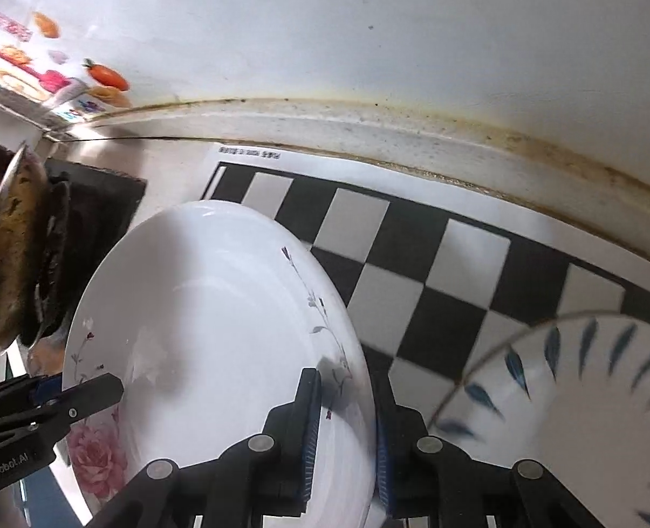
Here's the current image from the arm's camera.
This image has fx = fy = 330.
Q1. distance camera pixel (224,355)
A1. 171 mm

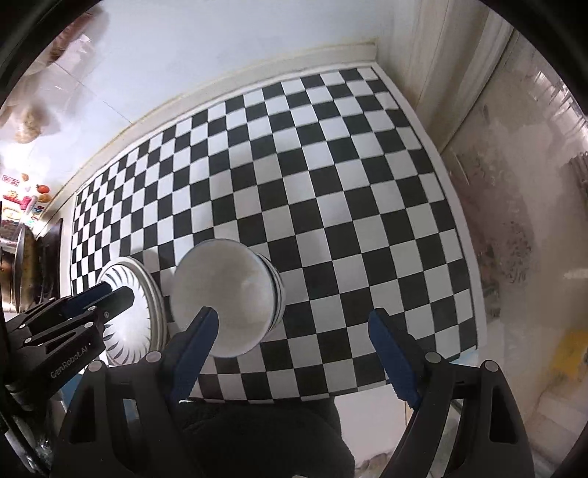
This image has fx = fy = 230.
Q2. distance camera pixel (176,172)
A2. 383 mm

